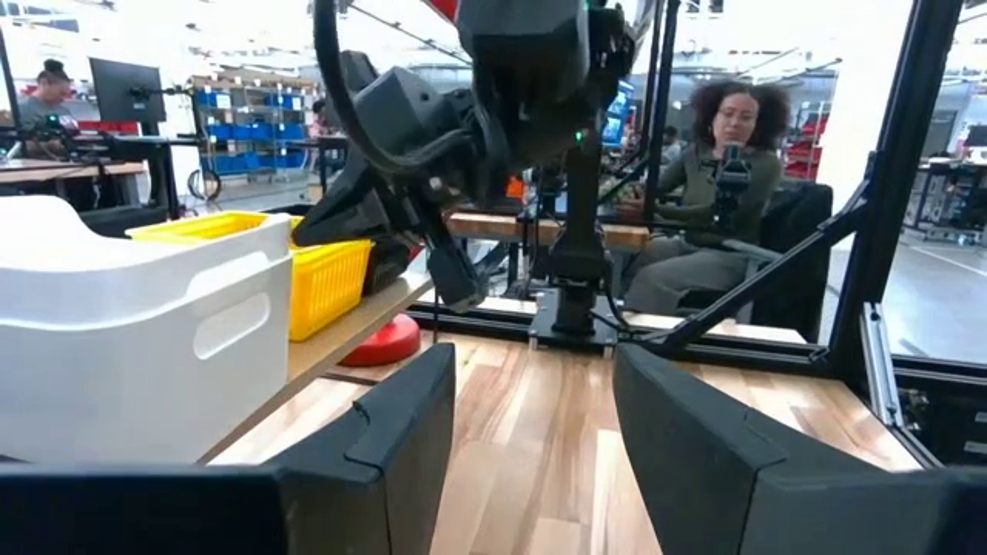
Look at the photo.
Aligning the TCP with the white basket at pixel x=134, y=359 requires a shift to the left.
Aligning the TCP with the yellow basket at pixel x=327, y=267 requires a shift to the left.
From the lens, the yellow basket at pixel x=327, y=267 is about 37 cm away.
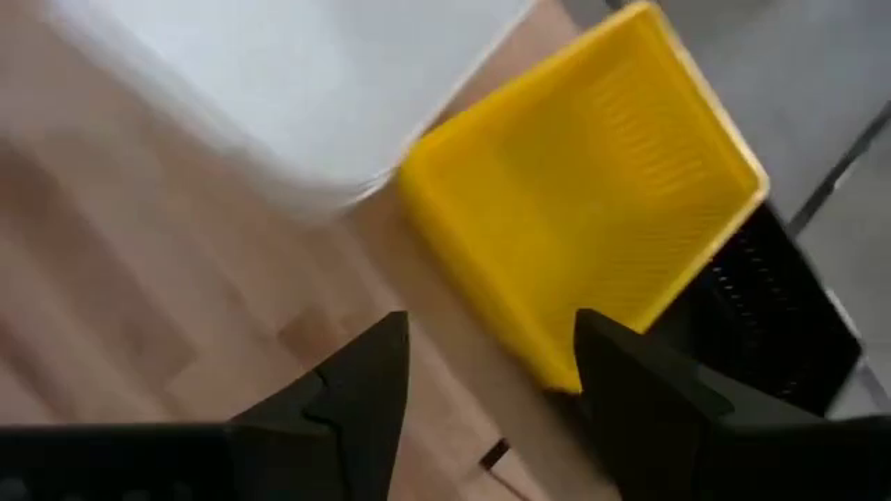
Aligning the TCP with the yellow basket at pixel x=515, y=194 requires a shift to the right.
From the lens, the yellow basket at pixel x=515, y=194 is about 41 cm away.
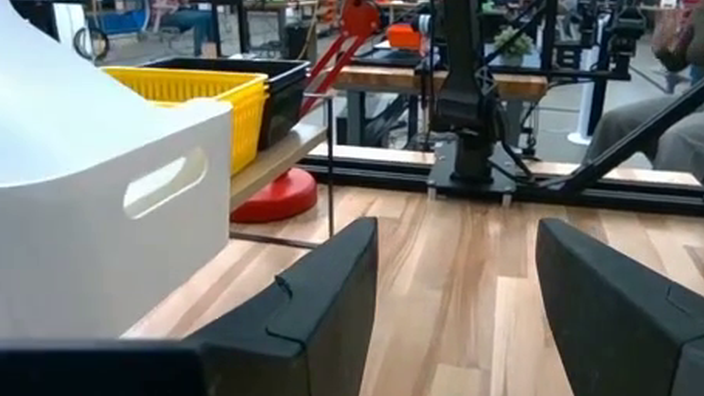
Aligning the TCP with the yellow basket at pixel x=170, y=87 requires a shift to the left.
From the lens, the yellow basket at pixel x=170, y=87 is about 47 cm away.
